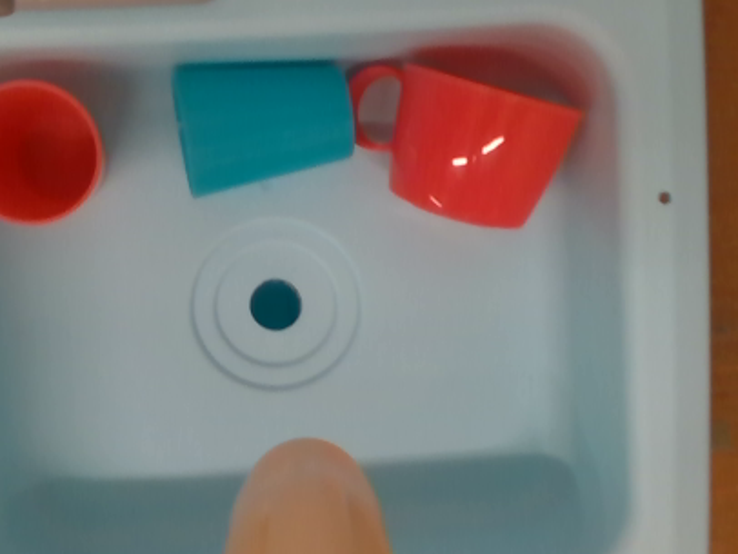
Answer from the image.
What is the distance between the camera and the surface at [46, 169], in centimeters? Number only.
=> 36.5
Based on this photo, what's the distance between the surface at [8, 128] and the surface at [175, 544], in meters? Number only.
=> 0.147
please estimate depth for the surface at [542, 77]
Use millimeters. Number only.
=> 364
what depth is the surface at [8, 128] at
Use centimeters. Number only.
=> 34.4
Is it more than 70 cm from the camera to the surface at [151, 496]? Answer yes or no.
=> no
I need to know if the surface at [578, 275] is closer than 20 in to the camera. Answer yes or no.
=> yes
